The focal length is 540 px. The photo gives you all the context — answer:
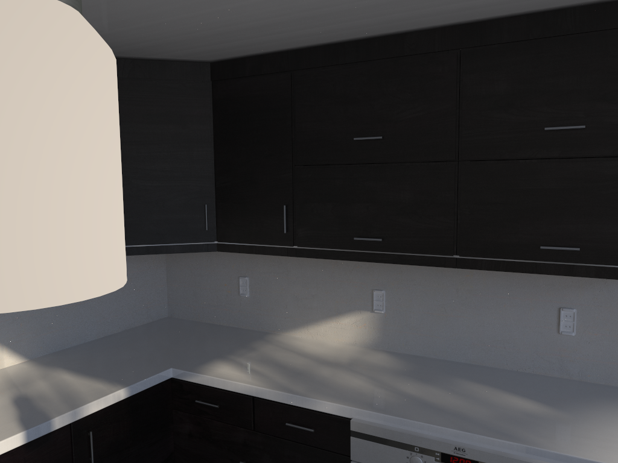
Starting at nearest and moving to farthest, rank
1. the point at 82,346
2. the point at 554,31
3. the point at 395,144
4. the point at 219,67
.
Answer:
the point at 554,31 → the point at 395,144 → the point at 219,67 → the point at 82,346

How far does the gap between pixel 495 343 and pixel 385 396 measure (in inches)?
24.3

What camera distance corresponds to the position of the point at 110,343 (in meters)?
2.76

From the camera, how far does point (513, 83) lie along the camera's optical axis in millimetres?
1887

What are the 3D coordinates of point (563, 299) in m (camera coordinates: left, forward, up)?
(-1.04, 2.19, -0.25)

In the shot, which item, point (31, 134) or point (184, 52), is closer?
point (31, 134)

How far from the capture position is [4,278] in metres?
0.20

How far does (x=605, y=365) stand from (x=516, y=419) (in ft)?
1.86

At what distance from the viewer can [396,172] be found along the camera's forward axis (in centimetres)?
214

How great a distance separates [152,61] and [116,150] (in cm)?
243

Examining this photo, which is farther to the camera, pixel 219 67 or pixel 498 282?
pixel 219 67

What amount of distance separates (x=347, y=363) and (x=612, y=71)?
153 centimetres

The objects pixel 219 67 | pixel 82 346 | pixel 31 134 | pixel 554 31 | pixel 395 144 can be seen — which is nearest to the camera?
pixel 31 134

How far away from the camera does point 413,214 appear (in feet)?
6.94

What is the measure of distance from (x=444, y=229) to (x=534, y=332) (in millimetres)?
637

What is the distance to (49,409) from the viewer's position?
77.4 inches

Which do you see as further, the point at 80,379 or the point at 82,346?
the point at 82,346

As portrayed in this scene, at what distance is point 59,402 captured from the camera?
2029mm

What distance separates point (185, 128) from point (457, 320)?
1542 millimetres

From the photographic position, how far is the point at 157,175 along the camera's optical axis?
252 cm

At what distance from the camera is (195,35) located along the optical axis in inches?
82.8

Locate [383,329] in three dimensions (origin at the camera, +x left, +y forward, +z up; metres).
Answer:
(-0.36, 2.60, -0.44)

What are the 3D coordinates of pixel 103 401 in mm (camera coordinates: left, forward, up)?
(796, 2073, -626)
